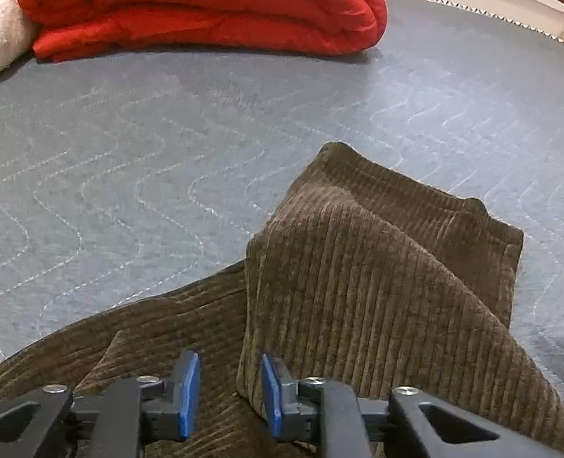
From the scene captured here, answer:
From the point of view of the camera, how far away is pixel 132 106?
54.3 cm

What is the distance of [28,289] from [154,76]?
0.40m

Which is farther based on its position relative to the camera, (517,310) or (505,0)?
(505,0)

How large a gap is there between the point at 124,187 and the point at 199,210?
0.09 metres

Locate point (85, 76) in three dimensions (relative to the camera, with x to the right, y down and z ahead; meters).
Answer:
(-0.308, -0.253, 0.598)

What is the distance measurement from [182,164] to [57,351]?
10.46 inches

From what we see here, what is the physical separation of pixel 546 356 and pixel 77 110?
0.65 meters

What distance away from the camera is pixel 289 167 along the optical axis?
0.48 meters

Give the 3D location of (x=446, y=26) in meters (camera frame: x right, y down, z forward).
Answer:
(0.434, -0.524, 0.947)

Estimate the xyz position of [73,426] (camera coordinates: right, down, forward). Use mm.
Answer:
(-47, 45, 80)

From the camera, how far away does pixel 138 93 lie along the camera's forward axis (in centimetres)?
56.7

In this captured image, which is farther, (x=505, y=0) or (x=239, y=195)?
(x=505, y=0)

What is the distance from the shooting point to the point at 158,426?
9.0cm

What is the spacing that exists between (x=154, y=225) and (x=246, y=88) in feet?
0.96

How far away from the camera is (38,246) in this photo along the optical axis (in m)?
0.37

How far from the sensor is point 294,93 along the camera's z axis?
1.960 ft

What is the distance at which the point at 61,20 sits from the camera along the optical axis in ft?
1.93

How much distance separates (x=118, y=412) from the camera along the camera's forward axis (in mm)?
81

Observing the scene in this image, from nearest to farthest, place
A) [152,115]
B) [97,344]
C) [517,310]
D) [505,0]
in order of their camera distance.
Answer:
[97,344], [517,310], [152,115], [505,0]

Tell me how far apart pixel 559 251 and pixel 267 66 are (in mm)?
507

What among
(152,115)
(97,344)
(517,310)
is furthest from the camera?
(152,115)

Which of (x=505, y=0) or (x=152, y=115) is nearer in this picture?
(x=152, y=115)

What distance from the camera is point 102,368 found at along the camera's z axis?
25.5 centimetres
